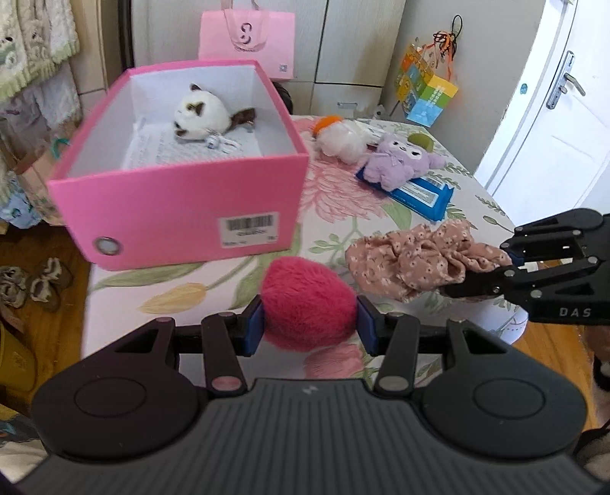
The surface at (182, 187) is how far from the surface at (326, 290)?
A) 12.2 centimetres
B) 24.2 centimetres
C) 3.1 centimetres
D) 6.2 centimetres
A)
Quick one: depth of the surface at (182, 187)?
A) 8.9 centimetres
B) 38.1 centimetres
C) 18.4 centimetres
C)
distance from camera to the surface at (235, 321)?
A) 6.1 centimetres
B) 11.2 centimetres
B)
What's the spatial distance between the surface at (116, 307) and the surface at (235, 321)?
A) 17.1 centimetres
B) 10.3 centimetres
A)
Is the surface at (132, 67) set back farther from the camera than the surface at (326, 290)?
A) Yes
B) No
A)
Let me know the depth of the surface at (116, 307).
A) 4.6 centimetres
B) 9.8 centimetres
C) 20.6 centimetres
C)
Distance of the surface at (149, 208) from the lens?
A) 35.1 centimetres
B) 18.8 centimetres
B)
